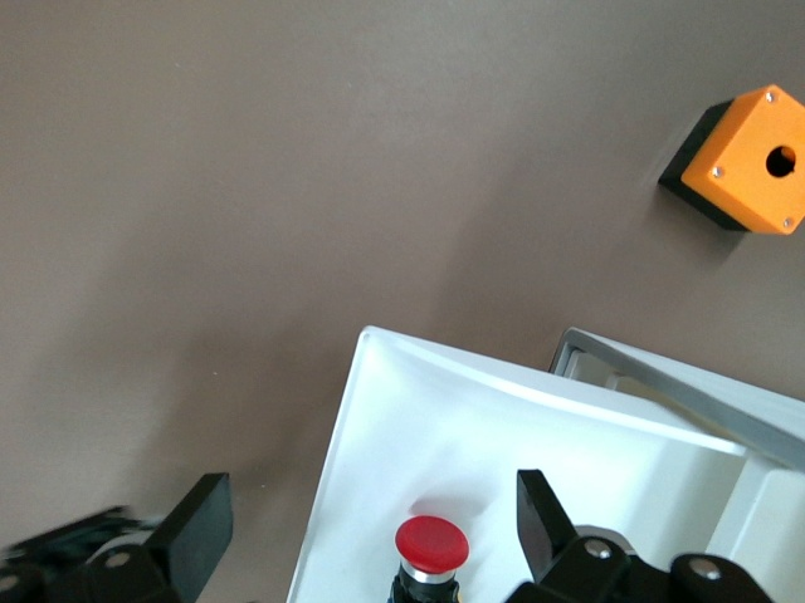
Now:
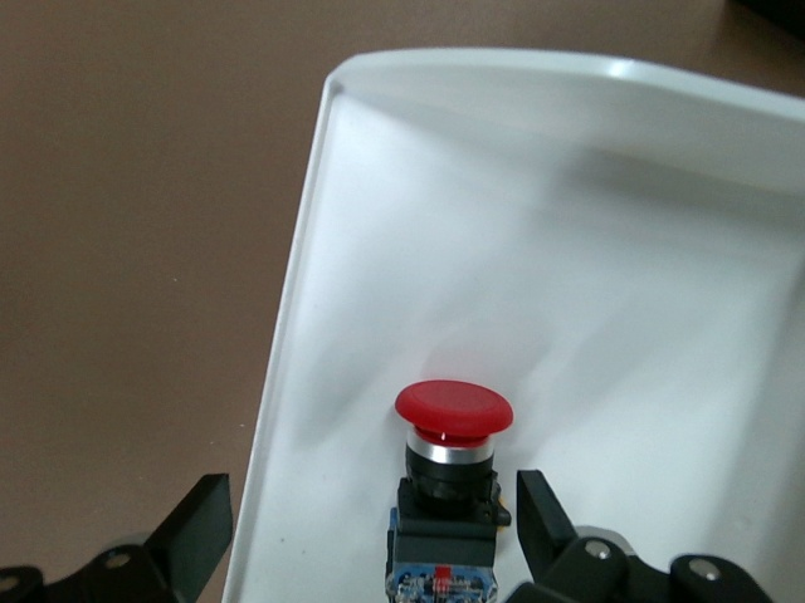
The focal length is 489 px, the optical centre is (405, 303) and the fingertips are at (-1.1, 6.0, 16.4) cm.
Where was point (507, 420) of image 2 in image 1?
[464, 557]
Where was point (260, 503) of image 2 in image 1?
[301, 588]
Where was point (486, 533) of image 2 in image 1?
out of view
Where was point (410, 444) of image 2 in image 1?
[403, 565]
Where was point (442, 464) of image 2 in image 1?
[422, 583]
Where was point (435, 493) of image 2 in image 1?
[417, 598]
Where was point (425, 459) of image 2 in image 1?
[412, 578]
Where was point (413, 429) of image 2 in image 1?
[405, 559]
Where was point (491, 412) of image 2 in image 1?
[455, 553]
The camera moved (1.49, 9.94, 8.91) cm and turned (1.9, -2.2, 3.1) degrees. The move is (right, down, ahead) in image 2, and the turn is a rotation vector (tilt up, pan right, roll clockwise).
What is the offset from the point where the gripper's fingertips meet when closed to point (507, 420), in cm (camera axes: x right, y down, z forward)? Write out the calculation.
In image 1: (464, 557)
Lens distortion: small
With the camera's turn undone = (464, 557) rotated by (-1.9, 2.2, -3.1) degrees = (499, 575)
Parallax in y = 575 - 420 = 155 px
Pixels from centre = 575 - 303 = 272 px
Depth = (focal length · move down - pixels from centre · move ahead) / parallax = (489 · 9.94 - 272 · 8.91) / 155 = (4860.66 - 2423.52) / 155 = 2437.14 / 155 = 15.7 cm
Right of the camera = (x - centre x) · depth / focal length = (507 - 405) · 15.7 / 489 = 3.3 cm
Down from the camera = (y - centre y) · depth / focal length = (420 - 303) · 15.7 / 489 = 3.8 cm
From the fingertips = (right, down, depth) - fingertips = (3.3, 3.8, 15.7) - (-1.1, 6.0, 16.4) = (4.4, -2.2, -0.7) cm
If I closed now, would that point be between the fingertips? no
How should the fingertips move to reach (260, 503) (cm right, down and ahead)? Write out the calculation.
In image 1: (301, 588)
Lens distortion: small
With the camera's turn undone = (301, 588) rotated by (-1.9, 2.2, -3.1) degrees = (335, 613)
Parallax in y = 613 - 503 = 110 px
Pixels from centre = 613 - 303 = 310 px
Depth = (focal length · move down - pixels from centre · move ahead) / parallax = (489 · 9.94 - 310 · 8.91) / 110 = (4860.66 - 2762.1) / 110 = 2098.56 / 110 = 19.1 cm
Right of the camera = (x - centre x) · depth / focal length = (260 - 405) · 19.1 / 489 = -5.7 cm
Down from the camera = (y - centre y) · depth / focal length = (503 - 303) · 19.1 / 489 = 7.8 cm
From the fingertips = (right, down, depth) - fingertips = (-5.7, 7.8, 19.1) - (-1.1, 6.0, 16.4) = (-4.6, 1.8, 2.7) cm
If I closed now, would that point be between the fingertips? no
